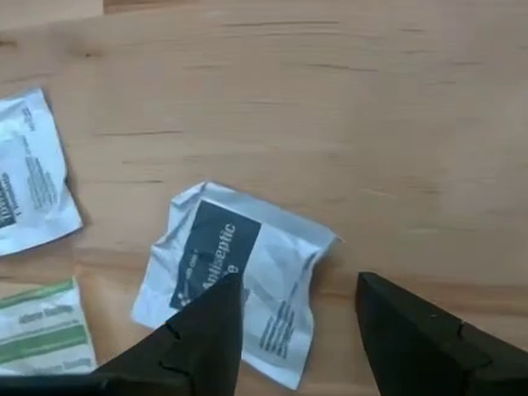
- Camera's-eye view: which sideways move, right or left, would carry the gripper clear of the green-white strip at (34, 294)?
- Right.
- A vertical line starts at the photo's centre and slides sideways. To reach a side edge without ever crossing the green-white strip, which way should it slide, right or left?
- Right.
